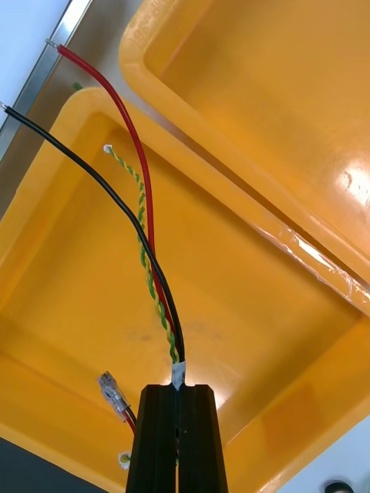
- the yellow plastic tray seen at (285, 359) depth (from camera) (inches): 12.7
